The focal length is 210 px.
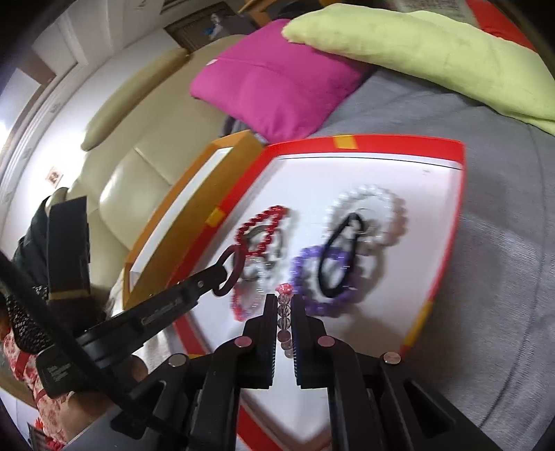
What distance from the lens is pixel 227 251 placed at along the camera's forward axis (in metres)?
0.210

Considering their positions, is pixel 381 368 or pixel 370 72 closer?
pixel 381 368

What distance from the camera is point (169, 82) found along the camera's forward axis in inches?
19.12

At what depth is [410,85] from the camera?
0.226 meters

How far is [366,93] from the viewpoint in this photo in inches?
10.65

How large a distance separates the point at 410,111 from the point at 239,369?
0.323m

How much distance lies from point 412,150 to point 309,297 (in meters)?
0.155

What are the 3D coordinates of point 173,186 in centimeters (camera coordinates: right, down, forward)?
(-24.3, -13.0, 42.6)

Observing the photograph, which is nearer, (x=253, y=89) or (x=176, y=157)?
(x=253, y=89)

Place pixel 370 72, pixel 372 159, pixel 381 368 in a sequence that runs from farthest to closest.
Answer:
pixel 370 72, pixel 372 159, pixel 381 368

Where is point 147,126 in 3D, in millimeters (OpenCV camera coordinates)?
(-391, -345, 462)

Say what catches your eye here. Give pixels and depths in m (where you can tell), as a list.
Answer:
- cream sofa (132, 173): 0.449 m
- tray (399, 147): 0.158 m
- maroon tie (229, 267)

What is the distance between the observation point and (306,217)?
0.204 metres

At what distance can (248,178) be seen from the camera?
293 mm

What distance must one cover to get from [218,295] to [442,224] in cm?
19.6

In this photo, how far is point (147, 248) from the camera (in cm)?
39.4

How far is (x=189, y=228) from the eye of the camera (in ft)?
0.981

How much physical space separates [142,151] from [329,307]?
0.592m
